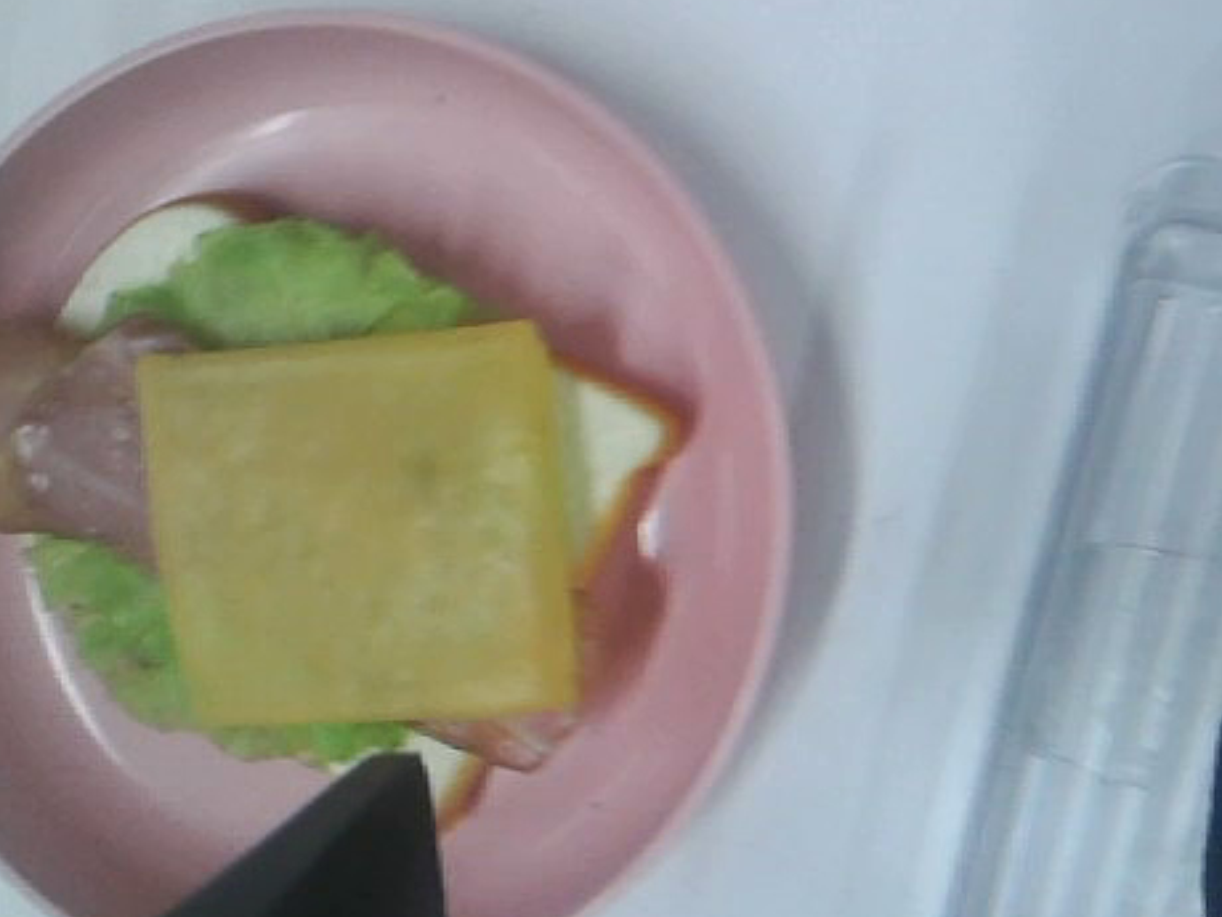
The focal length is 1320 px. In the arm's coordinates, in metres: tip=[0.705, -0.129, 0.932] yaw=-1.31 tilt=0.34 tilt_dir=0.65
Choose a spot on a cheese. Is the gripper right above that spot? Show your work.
Cheese: at (357, 511)
Spot straight below the gripper: (884, 582)
Offset right in the image: about -0.107 m
Offset up in the image: about 0.016 m
Image right, in the arm's axes = (cos(yaw), sin(yaw)) = (cos(-1.31), sin(-1.31)) = (0.258, -0.966)
Image up, in the arm's axes = (-sin(yaw), cos(yaw)) = (0.966, 0.258)
Move = offset right * image right + offset up * image up = -0.107 * (0.258, -0.966) + 0.016 * (0.966, 0.258) = (-0.012, 0.107) m
Goal = tip + move = (0.705, -0.129) + (-0.012, 0.107) = (0.693, -0.022) m
Distance to move = sqrt((-0.012)^2 + 0.107^2) = 0.108 m
Lined up (within 0.02 m)? 0.108 >= 0.02, so no
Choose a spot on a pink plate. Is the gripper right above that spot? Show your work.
Pink plate: at (399, 126)
Spot straight below the gripper: (884, 582)
Offset right in the image: about -0.104 m
Offset up in the image: about 0.099 m
Image right, in the arm's axes = (cos(yaw), sin(yaw)) = (cos(-1.31), sin(-1.31)) = (0.258, -0.966)
Image up, in the arm's axes = (-sin(yaw), cos(yaw)) = (0.966, 0.258)
Move = offset right * image right + offset up * image up = -0.104 * (0.258, -0.966) + 0.099 * (0.966, 0.258) = (0.069, 0.126) m
Goal = tip + move = (0.705, -0.129) + (0.069, 0.126) = (0.774, -0.003) m
Distance to move = sqrt(0.069^2 + 0.126^2) = 0.144 m
Lined up (within 0.02 m)? 0.144 >= 0.02, so no
